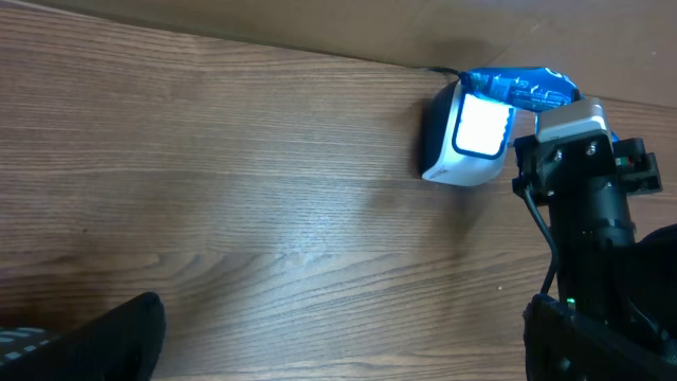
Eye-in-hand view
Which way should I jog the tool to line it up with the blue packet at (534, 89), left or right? right
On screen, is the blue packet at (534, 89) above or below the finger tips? above
